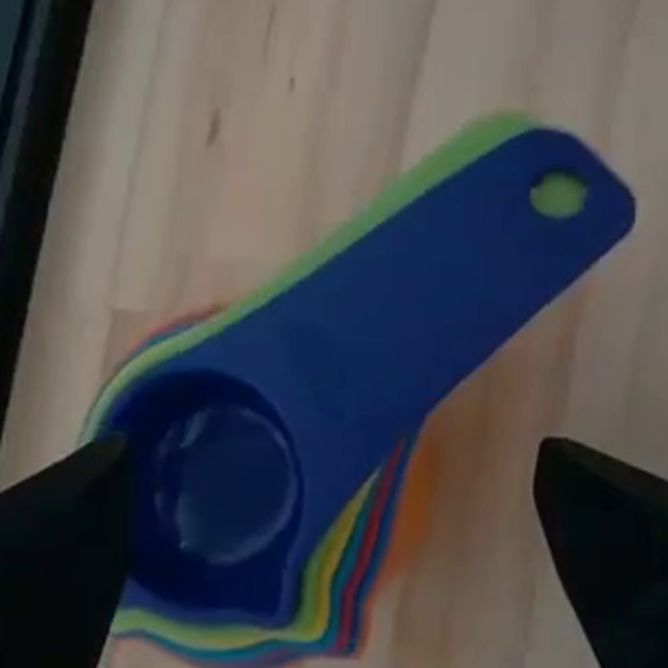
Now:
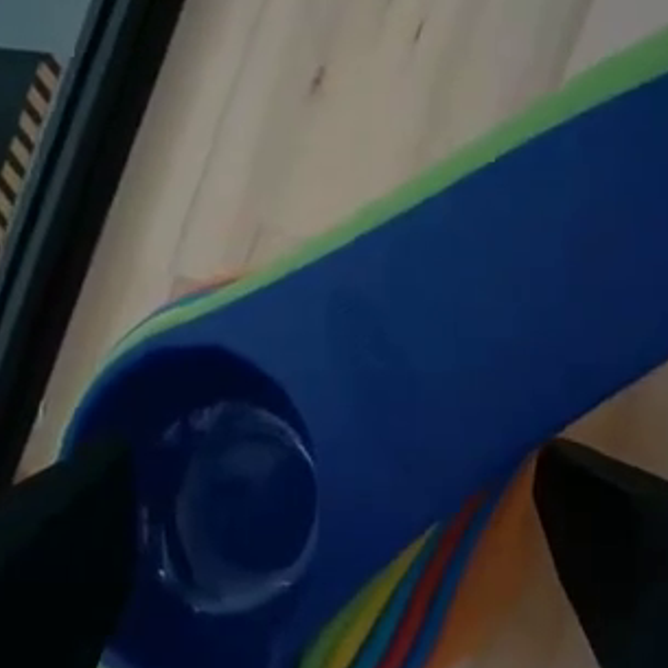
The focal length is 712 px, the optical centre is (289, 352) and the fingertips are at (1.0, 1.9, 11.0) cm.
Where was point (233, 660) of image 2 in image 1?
[252, 581]
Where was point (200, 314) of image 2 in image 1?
[186, 348]
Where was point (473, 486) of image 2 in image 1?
[397, 439]
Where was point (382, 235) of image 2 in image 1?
[314, 281]
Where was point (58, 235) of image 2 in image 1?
[3, 273]
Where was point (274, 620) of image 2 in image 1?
[280, 550]
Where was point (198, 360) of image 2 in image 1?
[191, 380]
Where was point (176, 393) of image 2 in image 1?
[179, 407]
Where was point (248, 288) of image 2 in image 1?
[221, 325]
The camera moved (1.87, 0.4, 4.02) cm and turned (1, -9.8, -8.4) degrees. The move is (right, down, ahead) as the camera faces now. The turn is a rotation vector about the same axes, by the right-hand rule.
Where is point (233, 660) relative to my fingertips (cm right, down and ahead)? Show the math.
In image 1: (252, 581)
Lens distortion: small
With the camera's turn undone = (252, 581) rotated by (-1, 9.8, 8.4) degrees = (340, 596)
Parallax in x = 340 - 233 = 107 px
Pixels from centre = 340 - 289 = 51 px
Depth = (focal length * move right - pixels from centre * move ahead) / parallax = (712 * 1.87 - 51 * 4.02) / 107 = (1331.44 - 205.02) / 107 = 1126.42 / 107 = 10.5 cm
Right of the camera = (x - centre x) * depth / focal length = (233 - 289) * 10.5 / 712 = -0.8 cm
Down from the camera = (y - centre y) * depth / focal length = (660 - 352) * 10.5 / 712 = 4.5 cm
Offset = (right, down, depth) - fingertips = (-0.8, 4.5, 10.5) - (1.0, 1.9, 11.0) = (-1.8, 2.6, -0.5) cm
If I closed now, would that point be between the fingertips? no
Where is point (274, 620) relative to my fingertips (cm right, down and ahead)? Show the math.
In image 1: (280, 550)
Lens distortion: small
With the camera's turn undone = (280, 550) rotated by (-1, 9.8, 8.4) degrees = (372, 571)
Parallax in x = 372 - 274 = 98 px
Pixels from centre = 372 - 289 = 83 px
Depth = (focal length * move right - pixels from centre * move ahead) / parallax = (712 * 1.87 - 83 * 4.02) / 98 = (1331.44 - 333.66) / 98 = 997.78 / 98 = 10.2 cm
Right of the camera = (x - centre x) * depth / focal length = (274 - 289) * 10.2 / 712 = -0.2 cm
Down from the camera = (y - centre y) * depth / focal length = (620 - 352) * 10.2 / 712 = 3.8 cm
Offset = (right, down, depth) - fingertips = (-0.2, 3.8, 10.2) - (1.0, 1.9, 11.0) = (-1.2, 1.9, -0.8) cm
If I closed now, would that point be between the fingertips? maybe
